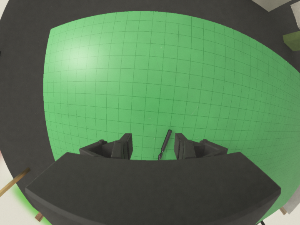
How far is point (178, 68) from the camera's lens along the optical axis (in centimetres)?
15.6

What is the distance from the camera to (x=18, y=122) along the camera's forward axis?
96.1 cm

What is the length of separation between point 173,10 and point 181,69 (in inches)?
34.84

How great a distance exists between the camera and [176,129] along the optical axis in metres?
0.175

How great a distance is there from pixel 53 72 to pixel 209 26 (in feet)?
0.935

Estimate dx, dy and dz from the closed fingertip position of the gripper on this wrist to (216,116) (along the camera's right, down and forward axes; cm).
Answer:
(10.1, -2.5, 4.5)

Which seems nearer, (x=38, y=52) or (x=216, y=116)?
(x=216, y=116)

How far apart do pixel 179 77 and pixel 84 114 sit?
160mm

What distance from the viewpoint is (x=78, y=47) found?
6.01 inches

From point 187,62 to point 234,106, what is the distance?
0.354 feet

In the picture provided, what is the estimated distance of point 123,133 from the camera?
0.593ft

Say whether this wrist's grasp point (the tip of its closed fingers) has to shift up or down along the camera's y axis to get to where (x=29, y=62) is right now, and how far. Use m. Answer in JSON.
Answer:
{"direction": "up", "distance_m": 0.610}

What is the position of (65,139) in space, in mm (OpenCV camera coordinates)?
(-169, 53, 191)

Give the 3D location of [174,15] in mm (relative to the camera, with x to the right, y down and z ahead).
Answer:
(38, -150, 136)

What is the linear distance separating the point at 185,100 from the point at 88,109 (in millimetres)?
152

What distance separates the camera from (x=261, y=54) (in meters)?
0.136

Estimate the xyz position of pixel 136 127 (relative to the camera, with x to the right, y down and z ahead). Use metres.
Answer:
(-0.020, 0.022, 0.177)

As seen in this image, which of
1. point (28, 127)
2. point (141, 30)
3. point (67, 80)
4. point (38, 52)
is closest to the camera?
point (141, 30)

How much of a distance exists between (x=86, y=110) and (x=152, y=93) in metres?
0.110

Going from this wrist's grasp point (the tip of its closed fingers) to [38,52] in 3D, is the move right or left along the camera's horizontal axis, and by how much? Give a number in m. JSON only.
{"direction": "left", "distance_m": 1.187}

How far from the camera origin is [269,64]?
13.8 centimetres

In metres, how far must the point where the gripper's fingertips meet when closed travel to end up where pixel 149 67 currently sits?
0.101

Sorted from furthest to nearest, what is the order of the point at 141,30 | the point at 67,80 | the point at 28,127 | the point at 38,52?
the point at 28,127
the point at 38,52
the point at 67,80
the point at 141,30

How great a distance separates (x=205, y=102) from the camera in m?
0.164

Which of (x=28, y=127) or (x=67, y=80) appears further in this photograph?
(x=28, y=127)

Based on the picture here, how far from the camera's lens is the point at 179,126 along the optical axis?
0.174 m
